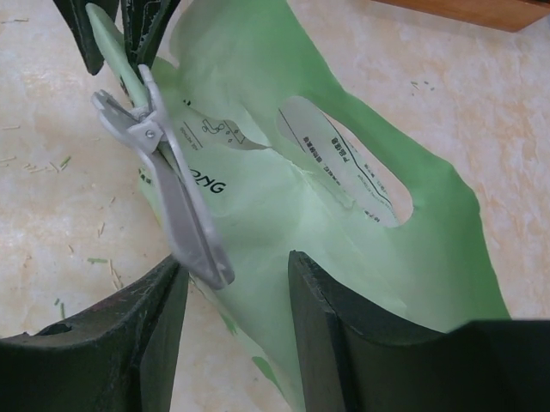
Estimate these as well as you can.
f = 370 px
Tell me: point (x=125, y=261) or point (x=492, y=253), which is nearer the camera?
point (x=125, y=261)
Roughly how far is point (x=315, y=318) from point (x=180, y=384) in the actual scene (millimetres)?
241 millimetres
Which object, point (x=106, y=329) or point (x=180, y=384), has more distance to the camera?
point (x=180, y=384)
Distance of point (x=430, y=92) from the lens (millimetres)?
437 millimetres
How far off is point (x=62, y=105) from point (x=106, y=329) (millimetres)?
275 millimetres
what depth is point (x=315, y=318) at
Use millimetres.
98 millimetres
